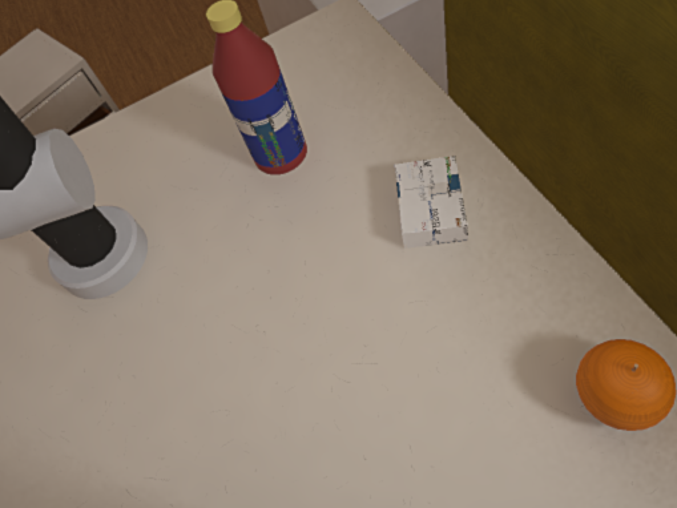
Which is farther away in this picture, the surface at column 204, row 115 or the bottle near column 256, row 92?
It's the surface at column 204, row 115.

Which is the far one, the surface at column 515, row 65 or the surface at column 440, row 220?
the surface at column 515, row 65

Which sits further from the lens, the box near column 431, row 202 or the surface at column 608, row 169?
That would be the surface at column 608, row 169.

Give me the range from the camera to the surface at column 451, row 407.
Depth: 53.9 centimetres.

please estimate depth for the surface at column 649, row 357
I'd say 47.2 centimetres.

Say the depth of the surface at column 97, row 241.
63.1 centimetres, roughly.

